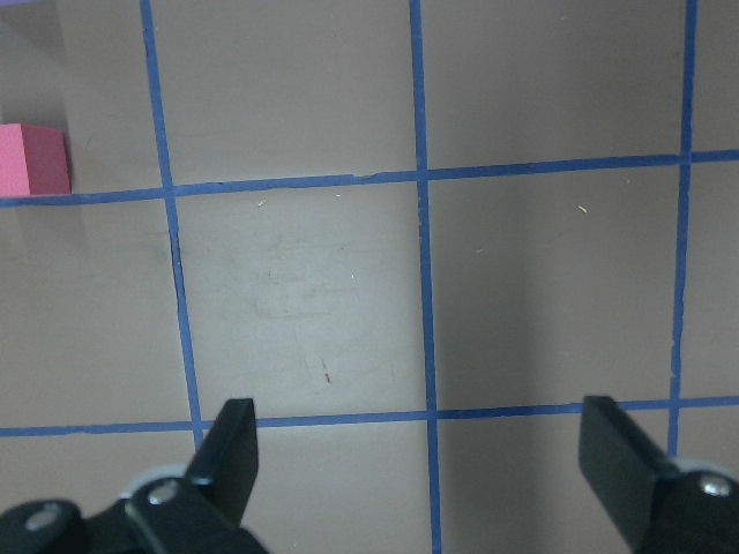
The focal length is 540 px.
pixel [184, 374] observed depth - 54.3 centimetres.
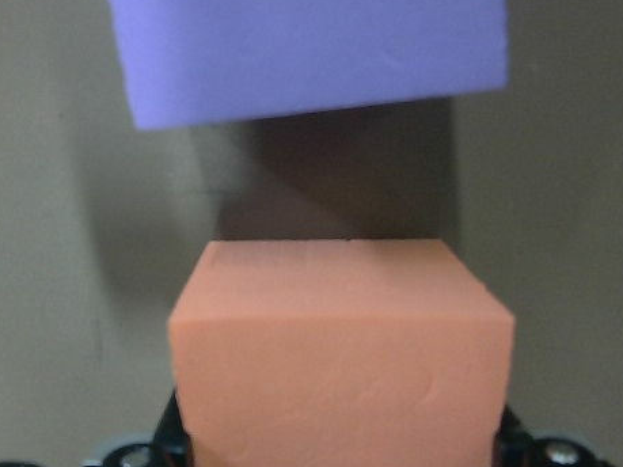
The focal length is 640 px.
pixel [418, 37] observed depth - 9.8 centimetres.
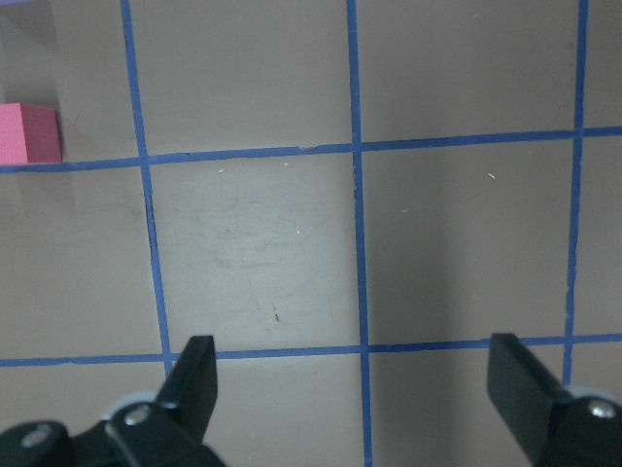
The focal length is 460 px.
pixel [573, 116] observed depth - 48.8 centimetres.
